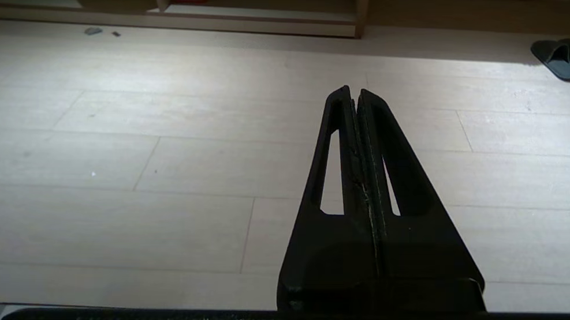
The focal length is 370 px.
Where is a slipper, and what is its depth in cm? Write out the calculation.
Pixel: (548, 49)
Edges: (548, 68), (569, 46)
Apparent size = √((569 - 548)² + (68 - 46)²) = 30 px
Physical size ≈ 11.6 cm
Distance from the camera = focal length · physical size / apparent size = 370 · 11.6 / 30 = 143.1 cm
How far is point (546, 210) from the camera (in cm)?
93.3
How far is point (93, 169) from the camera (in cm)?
94.4
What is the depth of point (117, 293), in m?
0.713
